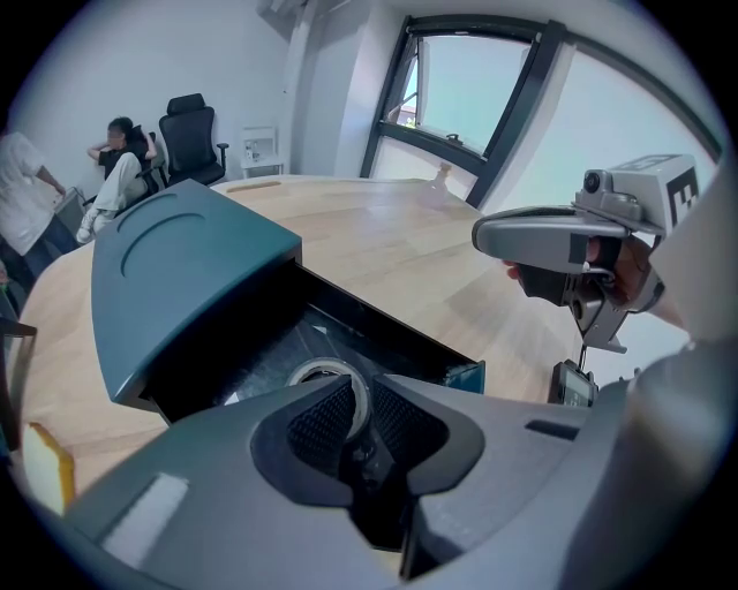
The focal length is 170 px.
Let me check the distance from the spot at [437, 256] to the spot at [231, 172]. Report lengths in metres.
About 2.422 metres.
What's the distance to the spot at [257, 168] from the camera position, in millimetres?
About 1608 millimetres.
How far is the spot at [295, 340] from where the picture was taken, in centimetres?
About 13.8 centimetres.
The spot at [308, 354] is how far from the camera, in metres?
About 0.135 metres.
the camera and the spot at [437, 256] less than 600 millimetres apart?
Yep.
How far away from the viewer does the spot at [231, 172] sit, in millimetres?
About 1438 millimetres.
